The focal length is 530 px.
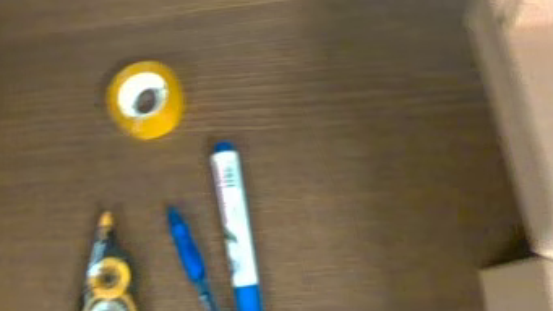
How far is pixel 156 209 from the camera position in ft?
1.24

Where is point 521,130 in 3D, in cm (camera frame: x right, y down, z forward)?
(11.3, -1.1, 26.5)

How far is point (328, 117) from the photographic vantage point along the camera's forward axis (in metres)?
0.39

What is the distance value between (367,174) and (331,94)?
0.209 feet

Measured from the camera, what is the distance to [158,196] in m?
0.38

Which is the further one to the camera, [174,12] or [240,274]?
[174,12]

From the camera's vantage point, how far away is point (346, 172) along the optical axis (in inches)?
14.72

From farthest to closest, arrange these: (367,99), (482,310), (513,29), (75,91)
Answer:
(75,91) > (367,99) > (482,310) > (513,29)

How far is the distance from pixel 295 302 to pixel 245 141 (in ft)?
0.39

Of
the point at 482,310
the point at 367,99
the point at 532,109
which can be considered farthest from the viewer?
the point at 367,99

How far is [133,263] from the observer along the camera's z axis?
368 mm

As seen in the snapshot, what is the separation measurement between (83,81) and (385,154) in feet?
0.79

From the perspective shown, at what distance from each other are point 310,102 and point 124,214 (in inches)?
6.29

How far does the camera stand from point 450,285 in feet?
1.14

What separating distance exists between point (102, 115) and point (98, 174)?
0.157 feet

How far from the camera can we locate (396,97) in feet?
1.26

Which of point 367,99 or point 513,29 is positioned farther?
point 367,99

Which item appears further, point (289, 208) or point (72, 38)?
point (72, 38)

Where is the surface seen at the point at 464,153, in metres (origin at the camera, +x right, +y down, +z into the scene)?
(0.123, -0.001, 0.370)

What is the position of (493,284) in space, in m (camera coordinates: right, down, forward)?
(0.125, 0.076, 0.325)

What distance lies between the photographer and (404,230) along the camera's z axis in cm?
36.0

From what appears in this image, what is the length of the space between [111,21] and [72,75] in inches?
2.19

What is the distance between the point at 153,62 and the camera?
1.279 ft
